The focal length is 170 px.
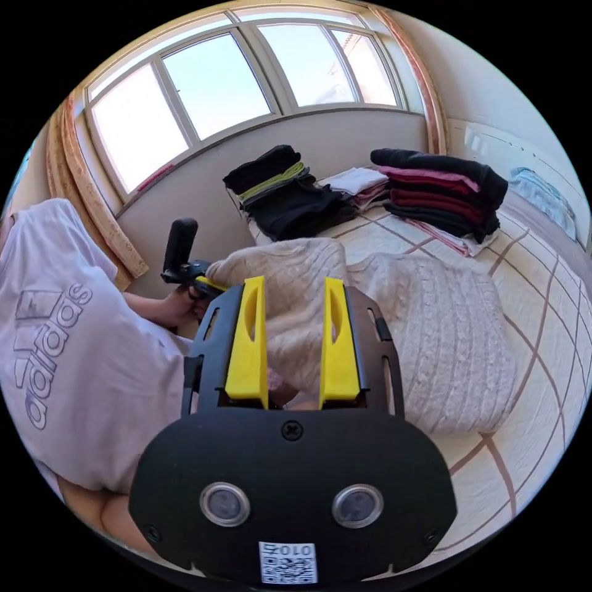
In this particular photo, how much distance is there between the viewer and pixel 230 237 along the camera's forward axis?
1141mm

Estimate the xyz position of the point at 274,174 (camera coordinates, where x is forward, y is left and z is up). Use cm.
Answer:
(66.3, 10.4, 58.3)

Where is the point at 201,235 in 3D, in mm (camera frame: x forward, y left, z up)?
(1057, 670, 463)

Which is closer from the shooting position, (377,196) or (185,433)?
(185,433)

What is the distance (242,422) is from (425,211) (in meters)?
0.544

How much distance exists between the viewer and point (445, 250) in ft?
1.052

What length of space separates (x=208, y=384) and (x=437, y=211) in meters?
0.531

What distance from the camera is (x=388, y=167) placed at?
1.160ft

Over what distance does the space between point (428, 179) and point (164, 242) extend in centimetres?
145.4

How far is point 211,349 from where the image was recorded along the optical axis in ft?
0.237

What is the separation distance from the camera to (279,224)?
18.47 inches

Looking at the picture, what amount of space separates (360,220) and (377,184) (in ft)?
0.545

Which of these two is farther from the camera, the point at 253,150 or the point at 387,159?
the point at 253,150

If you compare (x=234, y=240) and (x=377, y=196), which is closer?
(x=377, y=196)

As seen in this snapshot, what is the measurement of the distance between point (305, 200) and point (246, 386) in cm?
58.9

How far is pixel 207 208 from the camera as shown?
97.0 centimetres

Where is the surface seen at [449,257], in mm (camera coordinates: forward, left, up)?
(302, -355, 104)

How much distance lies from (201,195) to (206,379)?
125.9cm

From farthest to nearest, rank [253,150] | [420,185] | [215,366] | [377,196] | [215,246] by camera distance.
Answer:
[215,246] > [253,150] > [377,196] > [420,185] > [215,366]

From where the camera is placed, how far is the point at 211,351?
0.234ft

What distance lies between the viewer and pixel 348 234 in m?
0.469

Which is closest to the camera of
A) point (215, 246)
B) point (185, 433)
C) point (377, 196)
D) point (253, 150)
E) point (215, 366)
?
point (185, 433)

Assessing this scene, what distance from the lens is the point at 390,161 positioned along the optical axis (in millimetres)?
330
